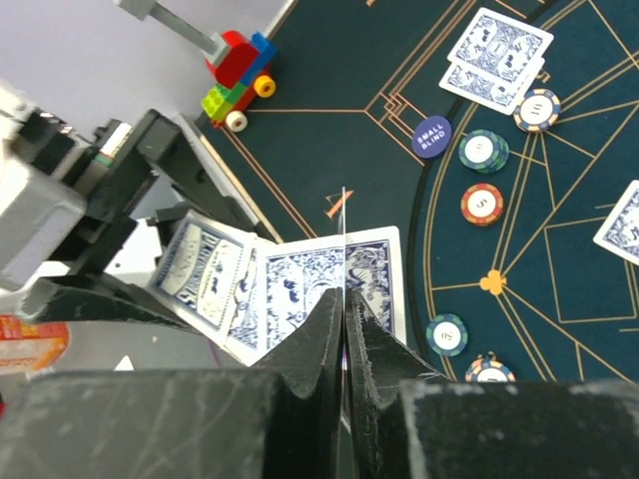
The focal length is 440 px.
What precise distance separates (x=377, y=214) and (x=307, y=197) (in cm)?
10.5

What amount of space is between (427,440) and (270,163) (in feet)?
1.916

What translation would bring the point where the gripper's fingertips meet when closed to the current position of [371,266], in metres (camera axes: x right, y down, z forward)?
(0.016, -0.016, 0.046)

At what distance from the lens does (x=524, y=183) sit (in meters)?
0.408

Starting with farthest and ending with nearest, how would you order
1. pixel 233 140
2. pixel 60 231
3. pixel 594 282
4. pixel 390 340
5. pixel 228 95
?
pixel 233 140 → pixel 228 95 → pixel 594 282 → pixel 60 231 → pixel 390 340

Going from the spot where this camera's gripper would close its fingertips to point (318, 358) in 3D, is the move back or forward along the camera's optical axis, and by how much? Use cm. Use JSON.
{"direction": "back", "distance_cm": 6.2}

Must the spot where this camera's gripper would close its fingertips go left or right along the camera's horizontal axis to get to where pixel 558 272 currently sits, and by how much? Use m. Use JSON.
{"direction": "right", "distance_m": 0.211}

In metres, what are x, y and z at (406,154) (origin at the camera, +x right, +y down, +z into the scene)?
(0.099, -0.096, 0.484)

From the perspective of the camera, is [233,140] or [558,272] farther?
[233,140]

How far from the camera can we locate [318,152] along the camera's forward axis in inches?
21.84

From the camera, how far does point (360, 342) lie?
3.70 inches

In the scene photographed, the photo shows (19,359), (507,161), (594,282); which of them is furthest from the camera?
(19,359)

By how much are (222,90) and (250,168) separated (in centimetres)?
10.9

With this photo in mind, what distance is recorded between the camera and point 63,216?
163 millimetres

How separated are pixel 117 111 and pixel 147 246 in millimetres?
323

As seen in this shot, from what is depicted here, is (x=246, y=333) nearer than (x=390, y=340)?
No

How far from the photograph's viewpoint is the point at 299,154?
0.573 m

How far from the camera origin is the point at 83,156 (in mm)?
207

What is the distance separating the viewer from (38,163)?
0.513 feet

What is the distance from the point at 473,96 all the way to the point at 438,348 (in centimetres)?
26.4

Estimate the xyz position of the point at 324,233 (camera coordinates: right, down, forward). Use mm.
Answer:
(8, -8, 533)

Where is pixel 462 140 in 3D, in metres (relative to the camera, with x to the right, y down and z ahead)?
(0.145, -0.100, 0.430)

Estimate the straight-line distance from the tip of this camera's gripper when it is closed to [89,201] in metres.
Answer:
0.140

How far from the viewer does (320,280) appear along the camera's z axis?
21.2 centimetres

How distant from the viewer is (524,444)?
3.0 cm

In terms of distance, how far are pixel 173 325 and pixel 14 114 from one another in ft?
0.516

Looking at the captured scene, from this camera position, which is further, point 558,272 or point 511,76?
point 511,76
